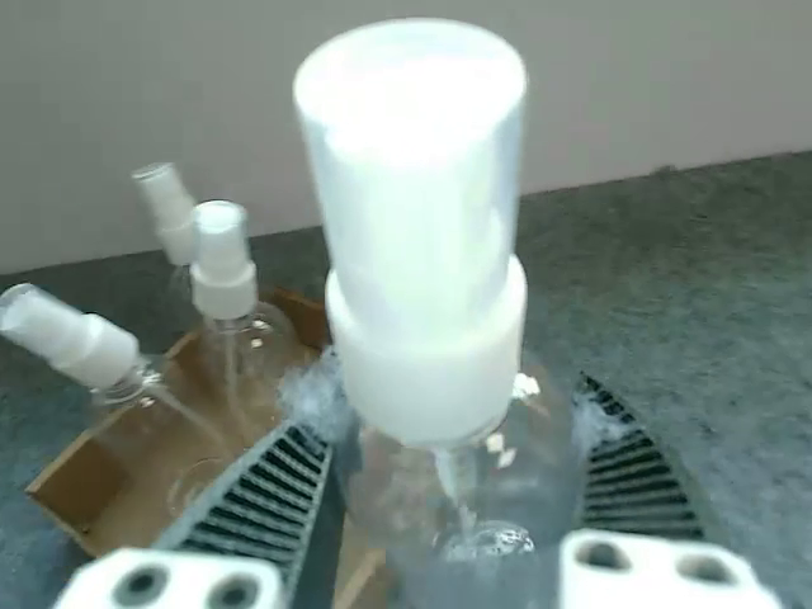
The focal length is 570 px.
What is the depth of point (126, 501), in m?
0.286
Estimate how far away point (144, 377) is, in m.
0.217
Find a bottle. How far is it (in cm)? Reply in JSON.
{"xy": [249, 336], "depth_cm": 23.6}
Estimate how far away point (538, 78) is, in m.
0.370
